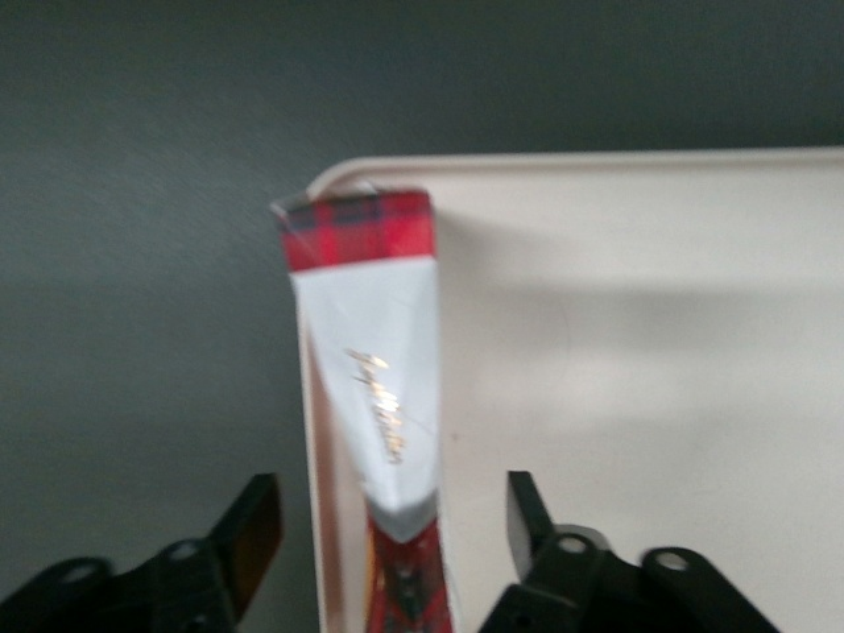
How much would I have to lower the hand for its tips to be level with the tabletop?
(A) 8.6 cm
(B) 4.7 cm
(A)
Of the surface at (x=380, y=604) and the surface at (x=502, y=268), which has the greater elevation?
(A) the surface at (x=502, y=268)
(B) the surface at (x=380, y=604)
(B)
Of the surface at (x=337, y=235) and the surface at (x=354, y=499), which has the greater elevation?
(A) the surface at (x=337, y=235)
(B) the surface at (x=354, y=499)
(A)
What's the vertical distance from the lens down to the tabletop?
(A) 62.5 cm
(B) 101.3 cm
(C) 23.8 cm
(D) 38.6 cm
(C)
